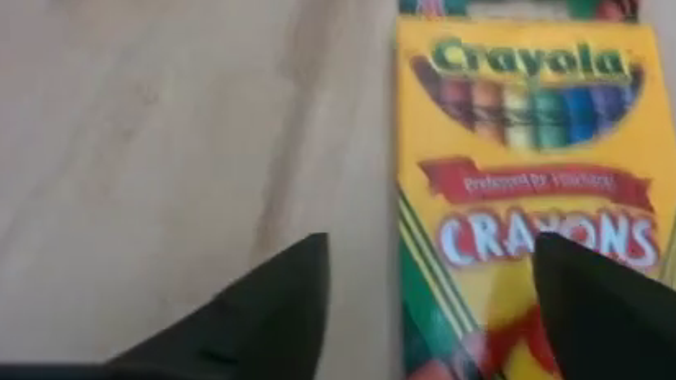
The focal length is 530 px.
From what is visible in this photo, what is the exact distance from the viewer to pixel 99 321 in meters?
0.127

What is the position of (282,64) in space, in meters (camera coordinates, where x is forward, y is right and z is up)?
(0.145, -0.015, 0.034)

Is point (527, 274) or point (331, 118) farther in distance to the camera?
point (331, 118)

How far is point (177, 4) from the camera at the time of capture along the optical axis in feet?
0.494

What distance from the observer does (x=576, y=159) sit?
0.125 m

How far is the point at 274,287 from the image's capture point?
0.263 ft

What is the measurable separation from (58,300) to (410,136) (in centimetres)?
8.9

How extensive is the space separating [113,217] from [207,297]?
0.100ft

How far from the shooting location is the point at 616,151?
12.6 centimetres

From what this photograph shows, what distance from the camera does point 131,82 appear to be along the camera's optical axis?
144mm

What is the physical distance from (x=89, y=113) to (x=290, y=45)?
55 mm

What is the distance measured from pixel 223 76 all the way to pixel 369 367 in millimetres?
83

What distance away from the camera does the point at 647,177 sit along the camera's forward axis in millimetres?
124

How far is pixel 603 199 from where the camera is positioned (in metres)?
0.122

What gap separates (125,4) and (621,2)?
0.144m

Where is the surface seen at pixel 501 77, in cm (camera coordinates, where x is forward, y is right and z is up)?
(13.2, 4.2, 2.9)

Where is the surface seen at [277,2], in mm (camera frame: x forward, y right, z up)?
(151, -17, 54)

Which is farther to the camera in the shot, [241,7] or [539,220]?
[241,7]

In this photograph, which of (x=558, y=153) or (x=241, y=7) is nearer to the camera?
(x=558, y=153)

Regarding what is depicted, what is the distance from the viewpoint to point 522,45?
0.444 ft

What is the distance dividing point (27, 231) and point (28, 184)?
1.2 cm
